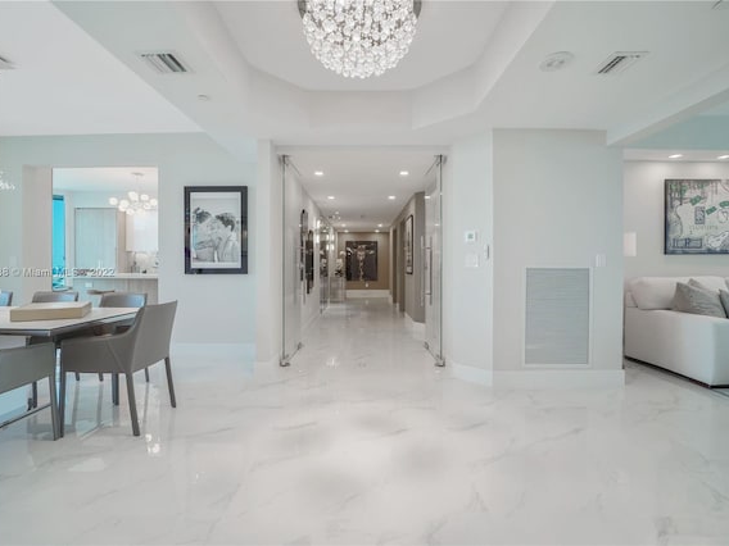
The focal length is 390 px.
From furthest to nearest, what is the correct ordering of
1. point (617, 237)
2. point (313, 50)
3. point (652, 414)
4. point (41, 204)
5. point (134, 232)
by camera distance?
point (134, 232), point (41, 204), point (617, 237), point (652, 414), point (313, 50)

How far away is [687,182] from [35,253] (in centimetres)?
882

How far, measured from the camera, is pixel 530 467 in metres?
2.29

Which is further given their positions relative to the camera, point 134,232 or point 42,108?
point 134,232

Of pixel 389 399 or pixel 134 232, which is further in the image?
pixel 134 232

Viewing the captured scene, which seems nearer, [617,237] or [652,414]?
[652,414]

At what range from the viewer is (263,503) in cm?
192

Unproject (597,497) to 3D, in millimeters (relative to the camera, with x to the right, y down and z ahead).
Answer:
(1181, 1142, 1994)

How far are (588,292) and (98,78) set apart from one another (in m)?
5.20

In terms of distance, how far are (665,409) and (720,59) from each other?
261 centimetres

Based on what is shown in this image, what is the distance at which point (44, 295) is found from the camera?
3.84 meters

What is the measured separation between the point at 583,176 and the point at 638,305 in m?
1.86

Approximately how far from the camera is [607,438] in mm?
2685

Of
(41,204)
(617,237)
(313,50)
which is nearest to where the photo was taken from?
(313,50)

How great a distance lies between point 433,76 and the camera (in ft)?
11.4

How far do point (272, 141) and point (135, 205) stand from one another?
192 inches

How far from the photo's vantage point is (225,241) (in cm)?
517

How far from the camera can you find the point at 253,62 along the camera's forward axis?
324cm

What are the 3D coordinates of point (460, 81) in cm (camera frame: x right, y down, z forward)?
(83, -167, 341)

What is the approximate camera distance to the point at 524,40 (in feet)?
7.60

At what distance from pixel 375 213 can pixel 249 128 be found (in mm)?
6198

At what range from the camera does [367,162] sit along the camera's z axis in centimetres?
488

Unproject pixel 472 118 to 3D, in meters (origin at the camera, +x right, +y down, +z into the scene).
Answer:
(0.98, -1.40, 3.55)
